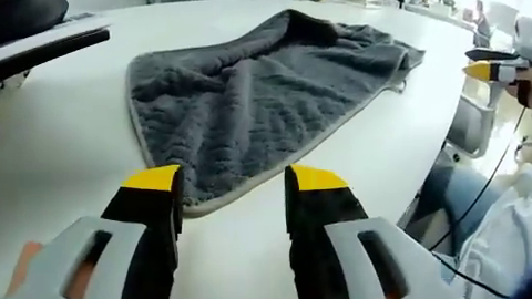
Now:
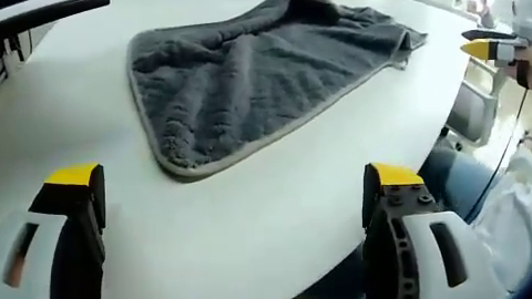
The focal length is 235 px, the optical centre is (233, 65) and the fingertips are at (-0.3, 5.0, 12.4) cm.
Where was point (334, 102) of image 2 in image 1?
[333, 131]
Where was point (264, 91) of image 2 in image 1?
[264, 123]
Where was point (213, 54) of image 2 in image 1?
[212, 82]
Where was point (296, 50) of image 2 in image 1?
[295, 77]
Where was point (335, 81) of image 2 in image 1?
[334, 110]
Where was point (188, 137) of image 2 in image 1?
[190, 174]
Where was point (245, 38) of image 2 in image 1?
[244, 63]
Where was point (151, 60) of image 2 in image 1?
[151, 89]
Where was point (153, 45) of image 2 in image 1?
[152, 71]
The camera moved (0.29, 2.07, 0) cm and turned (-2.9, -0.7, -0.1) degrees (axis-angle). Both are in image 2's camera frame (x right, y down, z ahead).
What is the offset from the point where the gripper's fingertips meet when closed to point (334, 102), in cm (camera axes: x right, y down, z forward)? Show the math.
In image 1: (333, 131)
Lens distortion: too large to triangulate
Depth ≈ 23.0 cm
Right of the camera ≈ 10.7 cm
Down from the camera ≈ 3.9 cm
From the fingertips = (right, down, depth) - fingertips = (10.7, 3.9, 23.0) - (-0.3, 5.0, 12.4) = (11.0, -1.1, 10.6) cm
Would closing now pinch that exact spot? no
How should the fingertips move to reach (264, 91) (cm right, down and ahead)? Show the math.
In image 1: (264, 123)
Lens distortion: small
With the camera's turn undone = (264, 123) rotated by (2.9, 0.7, 0.1) degrees = (266, 111)
Parallax in y = 111 - 91 = 20 px
Pixels from centre = 111 - 65 = 46 px
Depth = (focal length × move down - pixels from centre × move ahead) / parallax = (235 × 2.07 - 46 × 0) / 20 = (486.45 - 0) / 20 = 486.45 / 20 = 24.3 cm
Right of the camera = (x - centre x) × depth / focal length = (264 - 233) × 24.3 / 235 = 3.2 cm
Down from the camera = (y - centre y) × depth / focal length = (91 - 65) × 24.3 / 235 = 2.7 cm
From the fingertips = (right, down, depth) - fingertips = (3.2, 2.7, 24.3) - (-0.3, 5.0, 12.4) = (3.5, -2.3, 11.9) cm
Would closing now pinch that exact spot? no
